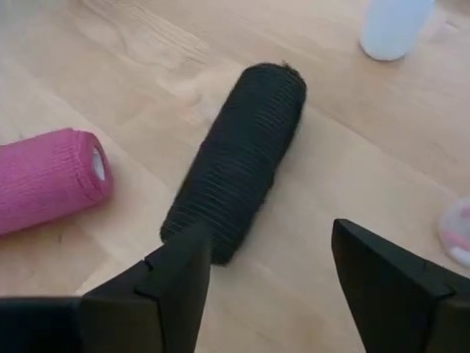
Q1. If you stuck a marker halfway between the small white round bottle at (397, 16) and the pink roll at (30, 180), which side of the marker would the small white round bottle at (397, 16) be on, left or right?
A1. right

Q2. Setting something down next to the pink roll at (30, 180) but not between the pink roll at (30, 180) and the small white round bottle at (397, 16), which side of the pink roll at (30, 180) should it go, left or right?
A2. left

